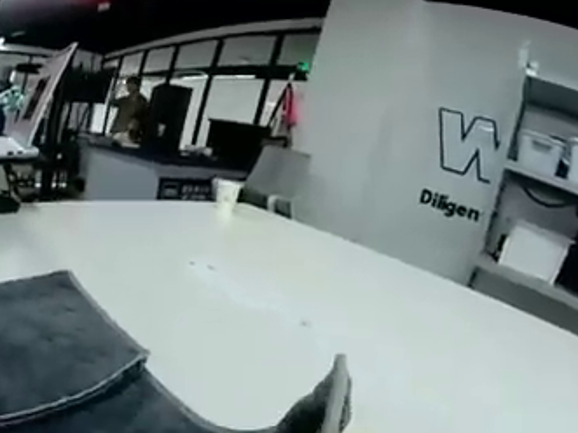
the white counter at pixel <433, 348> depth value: 47 centimeters
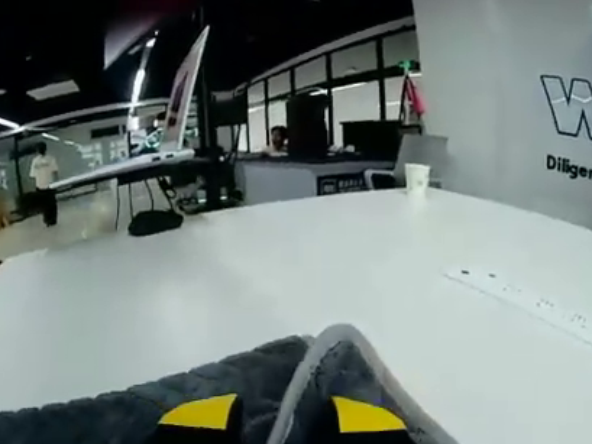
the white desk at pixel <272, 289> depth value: 28 centimeters
